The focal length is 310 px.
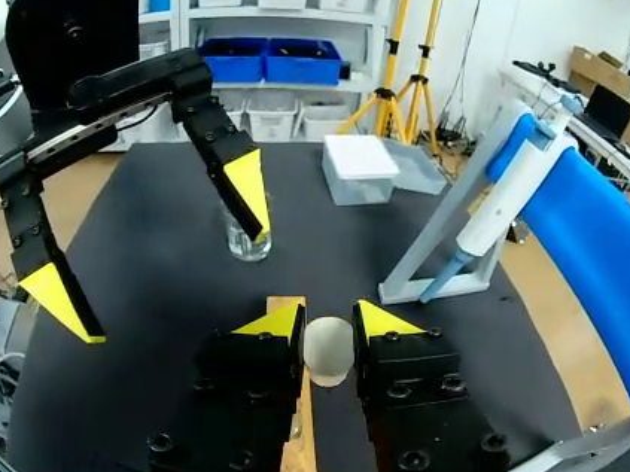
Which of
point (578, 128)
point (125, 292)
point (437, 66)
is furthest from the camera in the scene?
point (437, 66)

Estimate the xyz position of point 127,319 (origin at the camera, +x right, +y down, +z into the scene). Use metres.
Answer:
(-0.234, 0.112, 0.336)

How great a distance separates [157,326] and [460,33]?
2.568 m

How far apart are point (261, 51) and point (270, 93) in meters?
0.318

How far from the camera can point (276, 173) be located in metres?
0.578

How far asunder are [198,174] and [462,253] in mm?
481

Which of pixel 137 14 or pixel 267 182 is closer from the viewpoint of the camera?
pixel 137 14

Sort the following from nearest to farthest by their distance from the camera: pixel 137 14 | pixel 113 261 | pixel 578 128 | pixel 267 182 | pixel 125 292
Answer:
pixel 137 14 → pixel 125 292 → pixel 113 261 → pixel 267 182 → pixel 578 128

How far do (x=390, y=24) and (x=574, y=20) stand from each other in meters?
2.186

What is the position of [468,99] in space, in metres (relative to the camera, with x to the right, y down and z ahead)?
(1.309, -1.135, 2.260)

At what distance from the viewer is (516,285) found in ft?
4.529

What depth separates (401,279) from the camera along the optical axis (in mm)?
366

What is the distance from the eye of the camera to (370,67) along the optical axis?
1876 mm

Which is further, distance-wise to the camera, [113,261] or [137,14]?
[113,261]

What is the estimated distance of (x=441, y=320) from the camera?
372 mm

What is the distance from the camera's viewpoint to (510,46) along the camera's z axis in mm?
1906

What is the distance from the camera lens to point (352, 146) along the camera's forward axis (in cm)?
53.7

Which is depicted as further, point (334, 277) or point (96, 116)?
point (334, 277)

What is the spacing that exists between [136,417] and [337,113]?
2.076 metres

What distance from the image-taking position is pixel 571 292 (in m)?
1.319

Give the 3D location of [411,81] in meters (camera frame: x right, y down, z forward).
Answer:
(0.605, -0.957, 1.727)

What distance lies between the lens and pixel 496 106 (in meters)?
2.313

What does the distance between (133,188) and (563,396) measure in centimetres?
75.8
